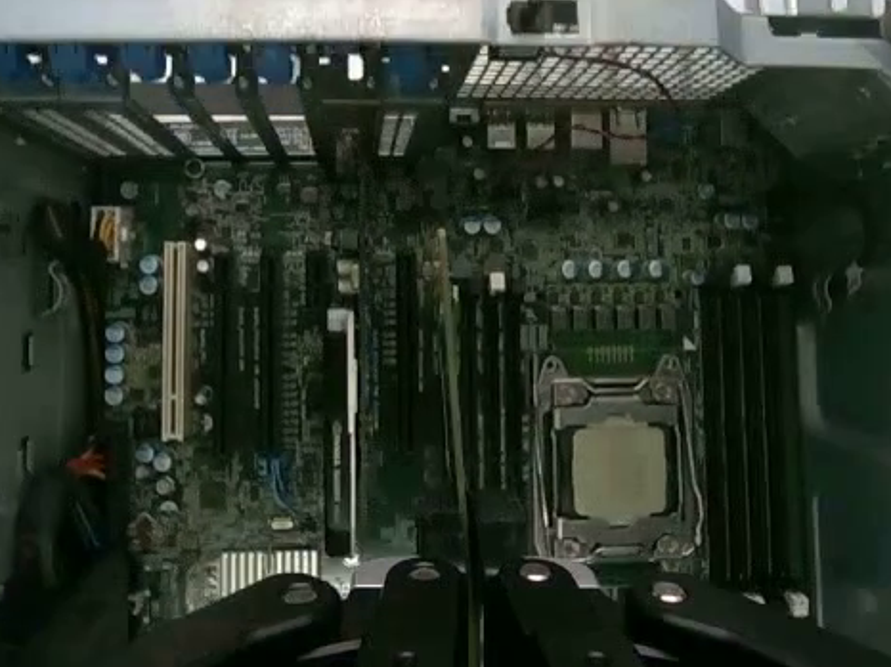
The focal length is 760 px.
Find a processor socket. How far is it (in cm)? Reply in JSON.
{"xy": [620, 459], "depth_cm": 34.2}
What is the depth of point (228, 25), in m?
0.200
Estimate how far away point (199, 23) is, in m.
0.200
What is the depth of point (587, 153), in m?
0.340
